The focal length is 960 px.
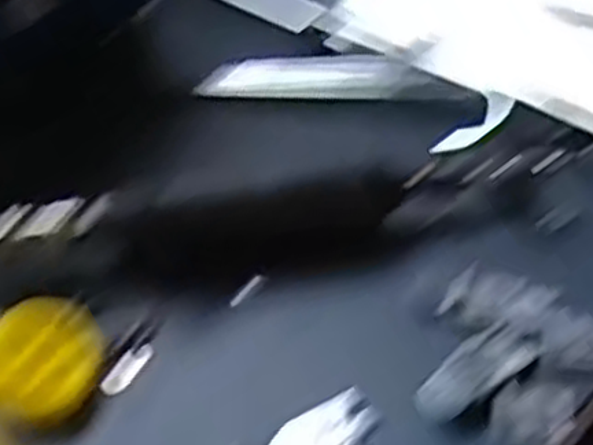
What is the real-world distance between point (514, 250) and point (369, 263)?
0.07m

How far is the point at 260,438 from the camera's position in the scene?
389 millimetres

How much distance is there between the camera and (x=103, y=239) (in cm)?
46.8

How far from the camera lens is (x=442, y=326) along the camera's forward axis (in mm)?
442

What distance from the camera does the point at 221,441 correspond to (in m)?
0.39

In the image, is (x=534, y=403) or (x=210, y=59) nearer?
(x=534, y=403)

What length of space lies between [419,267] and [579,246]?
85 mm

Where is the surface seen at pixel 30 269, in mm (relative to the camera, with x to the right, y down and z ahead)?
(-125, 22, 457)

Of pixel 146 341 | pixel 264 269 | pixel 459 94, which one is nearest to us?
pixel 146 341

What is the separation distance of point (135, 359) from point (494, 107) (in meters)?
0.25

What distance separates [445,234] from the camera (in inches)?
19.36

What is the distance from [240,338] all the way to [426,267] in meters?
0.10

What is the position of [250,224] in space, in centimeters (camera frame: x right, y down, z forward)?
(-2.3, 0.1, 47.7)

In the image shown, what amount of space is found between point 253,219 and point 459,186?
0.365ft

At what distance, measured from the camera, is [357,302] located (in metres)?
0.46

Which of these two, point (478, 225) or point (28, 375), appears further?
point (478, 225)

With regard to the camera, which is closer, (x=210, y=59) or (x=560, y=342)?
(x=560, y=342)

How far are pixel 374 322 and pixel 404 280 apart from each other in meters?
0.03

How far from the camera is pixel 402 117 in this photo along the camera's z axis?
0.57 m

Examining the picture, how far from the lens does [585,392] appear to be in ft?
1.33

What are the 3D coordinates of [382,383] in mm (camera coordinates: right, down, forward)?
(37, 70, 413)

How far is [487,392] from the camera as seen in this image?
1.323 ft

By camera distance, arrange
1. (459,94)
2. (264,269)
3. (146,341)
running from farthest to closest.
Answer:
(459,94)
(264,269)
(146,341)
